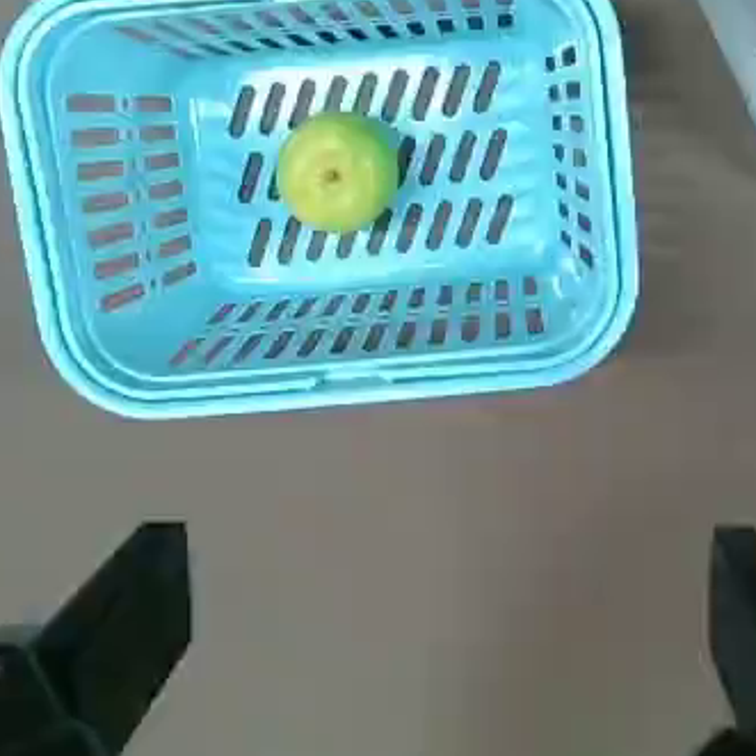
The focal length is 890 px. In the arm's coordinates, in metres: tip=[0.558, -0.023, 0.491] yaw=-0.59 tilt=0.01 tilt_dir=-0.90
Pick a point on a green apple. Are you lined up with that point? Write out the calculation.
Green apple: at (334, 172)
Where the gripper would land: (494, 234)
Error right in the picture ≈ -0.102 m
Error up in the picture ≈ 0.048 m
Picture right, in the arm's axes = (cos(yaw), sin(yaw)) = (cos(-0.59), sin(-0.59)) = (0.831, -0.556)
Picture up, in the arm's axes = (-sin(yaw), cos(yaw)) = (0.556, 0.831)
Move = error right × picture right + error up × picture up = -0.102 × (0.831, -0.556) + 0.048 × (0.556, 0.831) = (-0.058, 0.097) m
Target = tip + move = (0.558, -0.023) + (-0.058, 0.097) = (0.500, 0.074) m
Distance to move = √((-0.058)² + 0.097²) = 0.113 m
Lined up (within 0.02 m)? 0.113 ≥ 0.02, so no
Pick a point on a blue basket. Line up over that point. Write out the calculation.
Blue basket: at (608, 181)
Where the gripper would land: (494, 234)
Error right in the picture ≈ 0.062 m
Error up in the picture ≈ 0.046 m
Picture right, in the arm's axes = (cos(yaw), sin(yaw)) = (cos(-0.59), sin(-0.59)) = (0.831, -0.556)
Picture up, in the arm's axes = (-sin(yaw), cos(yaw)) = (0.556, 0.831)
Move = error right × picture right + error up × picture up = 0.062 × (0.831, -0.556) + 0.046 × (0.556, 0.831) = (0.077, 0.004) m
Target = tip + move = (0.558, -0.023) + (0.077, 0.004) = (0.635, -0.019) m
Distance to move = √(0.077² + 0.004²) = 0.077 m
Already lined up (within 0.02 m)? 0.077 ≥ 0.02, so no
